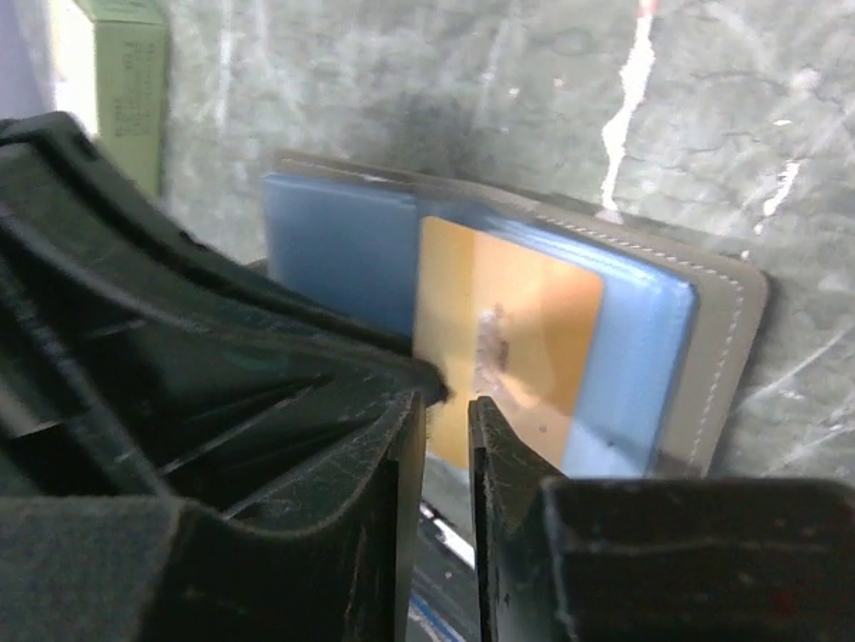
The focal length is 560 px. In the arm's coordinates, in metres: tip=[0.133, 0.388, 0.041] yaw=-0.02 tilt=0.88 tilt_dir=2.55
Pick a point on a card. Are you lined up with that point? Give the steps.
Card: at (506, 312)
Spot straight below the gripper: (504, 376)
Gap right in the picture ~ 0.001 m
Gap up in the picture ~ 0.020 m
Picture right, in the arm's axes = (cos(yaw), sin(yaw)) = (cos(-0.02), sin(-0.02)) = (1.000, -0.020)
Picture up, in the arm's axes = (-sin(yaw), cos(yaw)) = (0.020, 1.000)
Move = gap right * picture right + gap up * picture up = 0.001 * (1.000, -0.020) + 0.020 * (0.020, 1.000) = (0.001, 0.020) m
Goal = tip + move = (0.133, 0.388) + (0.001, 0.020) = (0.134, 0.408) m
Distance to move = sqrt(0.001**2 + 0.020**2) = 0.02002 m
Lined up (within 0.02 m)? 0.02002 >= 0.02, so no
